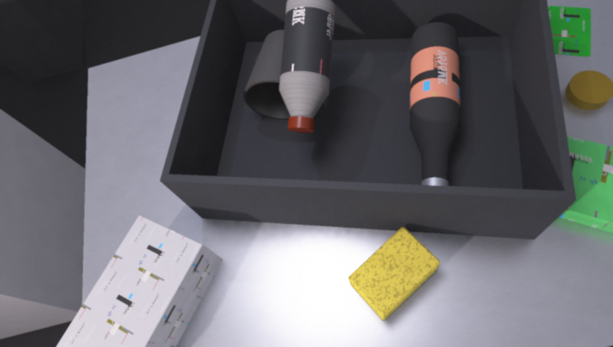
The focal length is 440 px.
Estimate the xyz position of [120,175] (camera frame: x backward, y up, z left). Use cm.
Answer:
(-61.8, -0.3, 26.4)

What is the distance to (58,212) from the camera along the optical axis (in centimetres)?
144.9

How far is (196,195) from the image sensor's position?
48.8 centimetres

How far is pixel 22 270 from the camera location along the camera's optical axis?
1226 mm

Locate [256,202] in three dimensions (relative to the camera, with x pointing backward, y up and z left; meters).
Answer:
(-0.484, -0.032, 0.055)

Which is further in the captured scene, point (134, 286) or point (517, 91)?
point (517, 91)

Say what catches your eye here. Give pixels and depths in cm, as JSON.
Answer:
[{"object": "bottle", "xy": [434, 98], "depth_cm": 51.4}, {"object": "cap", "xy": [589, 90], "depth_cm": 53.8}, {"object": "sponge", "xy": [393, 273], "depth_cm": 46.2}, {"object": "card", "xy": [570, 30], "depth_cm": 59.7}]

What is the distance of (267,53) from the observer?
1.838ft

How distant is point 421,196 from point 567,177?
12.8 cm

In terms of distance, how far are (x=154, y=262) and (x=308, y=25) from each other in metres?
0.312

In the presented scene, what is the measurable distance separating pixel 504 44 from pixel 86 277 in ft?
2.097

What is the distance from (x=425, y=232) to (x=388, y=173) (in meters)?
0.086

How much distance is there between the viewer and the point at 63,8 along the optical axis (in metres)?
1.982

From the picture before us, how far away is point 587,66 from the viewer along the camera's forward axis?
57.0 cm

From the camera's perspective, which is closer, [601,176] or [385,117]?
[601,176]

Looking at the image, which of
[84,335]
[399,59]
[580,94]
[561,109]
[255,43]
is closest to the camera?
[561,109]

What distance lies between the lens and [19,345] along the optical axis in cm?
148.8

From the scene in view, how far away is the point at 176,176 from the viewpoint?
0.459 meters
